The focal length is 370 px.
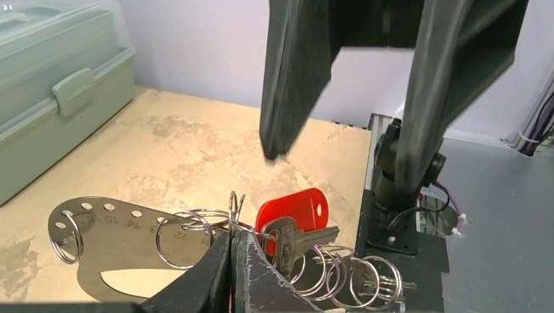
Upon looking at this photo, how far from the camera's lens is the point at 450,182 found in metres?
0.652

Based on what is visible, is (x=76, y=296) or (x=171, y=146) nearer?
(x=76, y=296)

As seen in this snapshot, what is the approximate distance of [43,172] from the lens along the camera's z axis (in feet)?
1.948

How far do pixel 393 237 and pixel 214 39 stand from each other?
22.59 inches

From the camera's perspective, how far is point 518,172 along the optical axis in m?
0.693

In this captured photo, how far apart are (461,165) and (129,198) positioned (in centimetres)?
59.5

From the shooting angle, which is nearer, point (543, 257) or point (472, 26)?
point (472, 26)

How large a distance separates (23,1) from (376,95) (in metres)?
0.729

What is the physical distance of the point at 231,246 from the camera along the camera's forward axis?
0.130m

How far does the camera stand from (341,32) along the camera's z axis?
5.92 inches

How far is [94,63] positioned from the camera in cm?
67.4

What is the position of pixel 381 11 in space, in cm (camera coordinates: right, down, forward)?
(4.0, -5.7, 14.8)

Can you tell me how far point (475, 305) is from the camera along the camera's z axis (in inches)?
17.77

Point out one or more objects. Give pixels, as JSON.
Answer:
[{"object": "tiny key", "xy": [304, 240]}, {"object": "keyring", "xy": [78, 239]}]

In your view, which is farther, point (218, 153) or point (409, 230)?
point (218, 153)

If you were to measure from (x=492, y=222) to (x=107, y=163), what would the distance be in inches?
25.34

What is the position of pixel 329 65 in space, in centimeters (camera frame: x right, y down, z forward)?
(1.9, -3.3, 13.7)

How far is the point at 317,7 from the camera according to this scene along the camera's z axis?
0.118 meters
